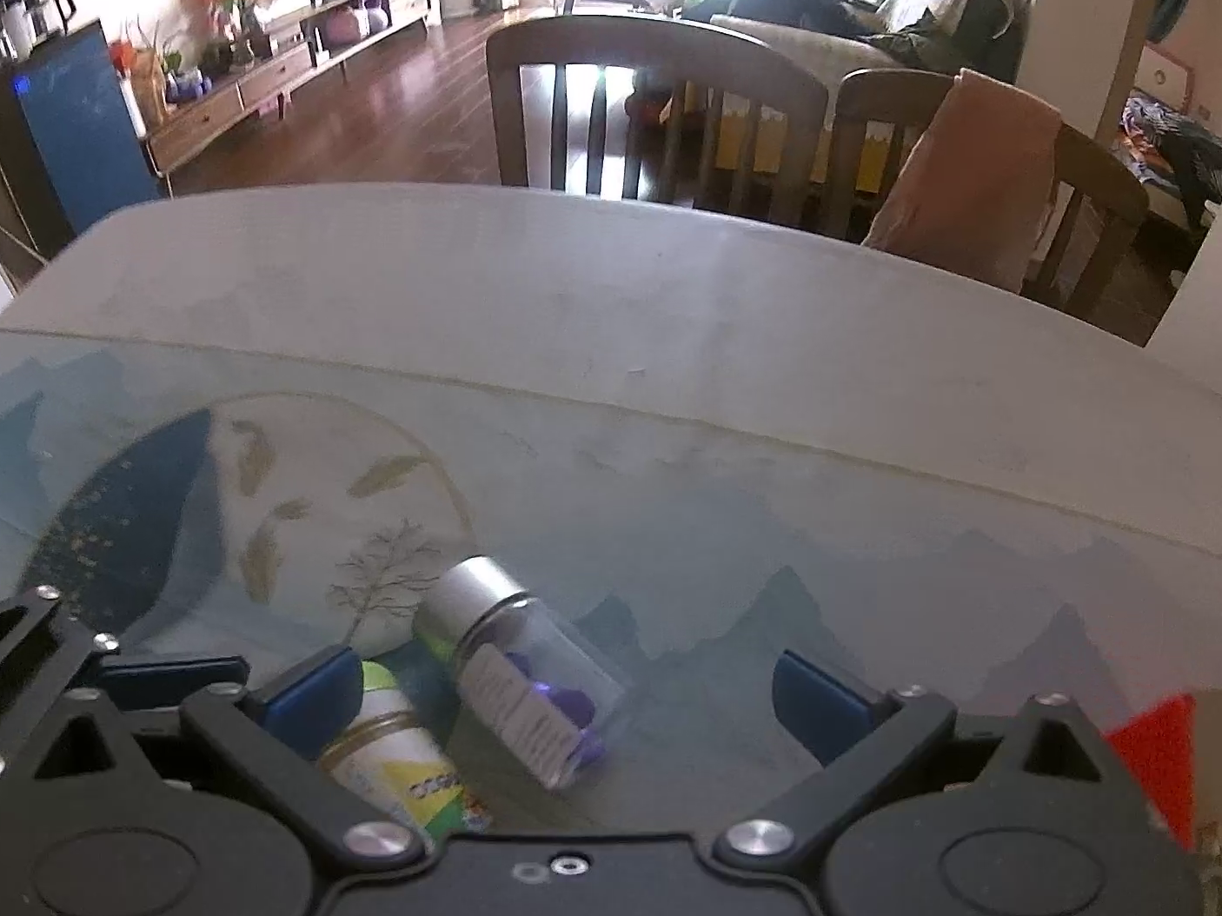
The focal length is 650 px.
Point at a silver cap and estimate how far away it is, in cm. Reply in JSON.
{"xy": [476, 585], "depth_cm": 19.2}
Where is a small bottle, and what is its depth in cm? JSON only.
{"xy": [529, 679], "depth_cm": 17.5}
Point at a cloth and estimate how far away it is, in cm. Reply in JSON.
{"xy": [968, 201], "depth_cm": 62.9}
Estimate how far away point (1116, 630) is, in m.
0.207
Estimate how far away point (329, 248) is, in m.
0.373
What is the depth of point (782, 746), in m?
0.197
